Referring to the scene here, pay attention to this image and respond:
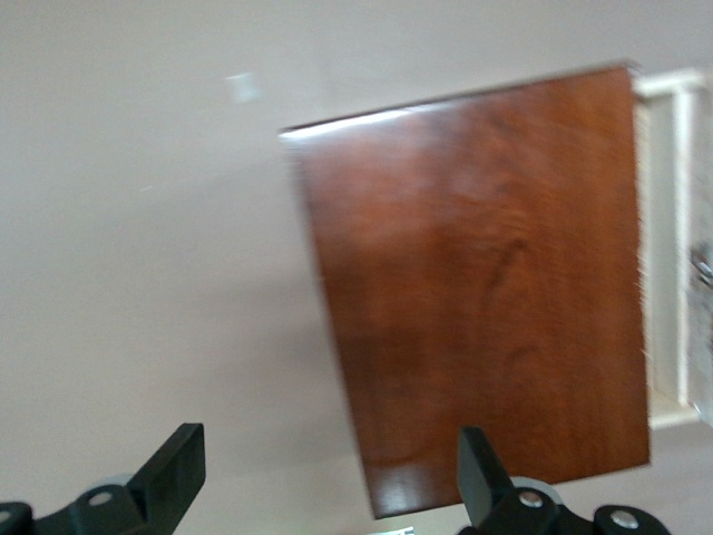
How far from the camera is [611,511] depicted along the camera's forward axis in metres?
0.097

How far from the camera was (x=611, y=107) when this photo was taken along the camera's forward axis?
0.312 m

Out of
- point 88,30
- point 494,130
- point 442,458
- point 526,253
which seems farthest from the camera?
point 88,30

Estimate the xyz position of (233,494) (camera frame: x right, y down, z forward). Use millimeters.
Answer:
(-182, 319, 616)

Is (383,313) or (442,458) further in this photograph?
(442,458)

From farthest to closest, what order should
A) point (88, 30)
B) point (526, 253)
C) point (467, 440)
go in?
point (88, 30) → point (526, 253) → point (467, 440)

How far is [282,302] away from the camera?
0.553 meters

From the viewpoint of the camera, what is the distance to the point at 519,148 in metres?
0.317

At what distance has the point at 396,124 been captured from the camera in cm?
30.9

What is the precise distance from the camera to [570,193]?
1.068ft

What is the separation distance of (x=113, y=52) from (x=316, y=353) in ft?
1.396

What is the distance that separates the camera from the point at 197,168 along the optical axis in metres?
0.511

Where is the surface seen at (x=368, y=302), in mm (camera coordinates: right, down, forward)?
(6, 24, 339)

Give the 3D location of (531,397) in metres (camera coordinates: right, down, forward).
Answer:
(0.146, 0.106, 0.365)

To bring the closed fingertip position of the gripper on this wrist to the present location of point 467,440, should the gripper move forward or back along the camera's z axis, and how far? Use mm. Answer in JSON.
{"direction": "back", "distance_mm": 29}

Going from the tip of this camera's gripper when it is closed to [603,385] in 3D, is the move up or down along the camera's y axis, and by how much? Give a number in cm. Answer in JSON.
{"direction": "down", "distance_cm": 3.4}

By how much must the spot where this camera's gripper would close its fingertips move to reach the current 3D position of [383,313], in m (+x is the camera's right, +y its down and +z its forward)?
(0.029, -0.030, 0.177)

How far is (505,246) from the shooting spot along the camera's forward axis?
13.12 inches

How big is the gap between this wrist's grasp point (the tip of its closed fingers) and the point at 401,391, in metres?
0.202

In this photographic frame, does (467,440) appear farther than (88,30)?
No

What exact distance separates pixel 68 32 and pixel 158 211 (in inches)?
8.30

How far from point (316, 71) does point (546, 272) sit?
1.110 feet

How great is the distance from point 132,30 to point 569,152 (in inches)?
18.60

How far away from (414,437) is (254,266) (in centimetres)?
28.9

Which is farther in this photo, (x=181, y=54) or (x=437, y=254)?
(x=181, y=54)

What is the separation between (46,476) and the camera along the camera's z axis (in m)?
0.597

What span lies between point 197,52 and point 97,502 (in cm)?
49.9
